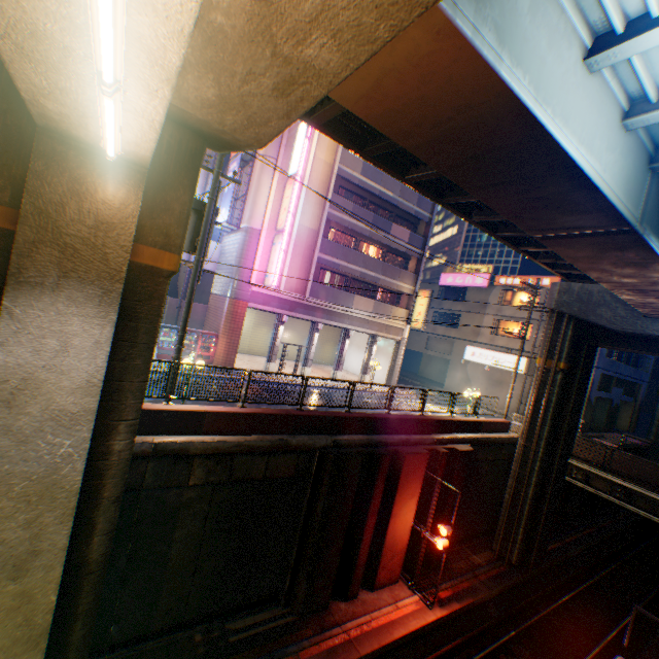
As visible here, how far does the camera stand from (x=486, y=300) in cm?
3378

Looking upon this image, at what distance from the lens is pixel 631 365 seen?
109 feet

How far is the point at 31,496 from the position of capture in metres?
5.65

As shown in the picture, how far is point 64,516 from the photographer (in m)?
5.95

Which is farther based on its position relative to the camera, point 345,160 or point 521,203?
point 345,160

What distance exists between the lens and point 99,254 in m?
5.67

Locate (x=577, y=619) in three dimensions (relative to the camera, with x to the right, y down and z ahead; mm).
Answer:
(12401, 14515, 16500)

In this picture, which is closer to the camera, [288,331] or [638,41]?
[638,41]

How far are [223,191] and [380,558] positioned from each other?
24110 millimetres

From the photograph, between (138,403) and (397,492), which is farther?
(397,492)

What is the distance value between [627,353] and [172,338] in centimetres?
4224

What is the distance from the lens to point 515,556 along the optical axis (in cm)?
1758

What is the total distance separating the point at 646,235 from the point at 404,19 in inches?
317

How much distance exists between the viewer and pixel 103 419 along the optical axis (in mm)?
6383

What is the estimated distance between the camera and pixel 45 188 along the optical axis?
5.18 metres

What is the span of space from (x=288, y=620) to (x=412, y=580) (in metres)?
6.01

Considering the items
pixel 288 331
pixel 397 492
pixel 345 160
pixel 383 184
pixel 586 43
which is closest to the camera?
pixel 586 43

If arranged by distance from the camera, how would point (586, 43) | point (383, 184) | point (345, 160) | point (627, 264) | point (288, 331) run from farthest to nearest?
point (288, 331), point (383, 184), point (345, 160), point (627, 264), point (586, 43)

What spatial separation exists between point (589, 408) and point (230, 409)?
31.6m

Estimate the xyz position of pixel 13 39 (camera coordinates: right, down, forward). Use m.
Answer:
(-2.92, -2.68, 3.05)

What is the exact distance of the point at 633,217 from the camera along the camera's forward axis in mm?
6855

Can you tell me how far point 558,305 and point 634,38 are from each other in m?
15.5

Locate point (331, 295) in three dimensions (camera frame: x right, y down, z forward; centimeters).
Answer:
(11, -251, 2397)
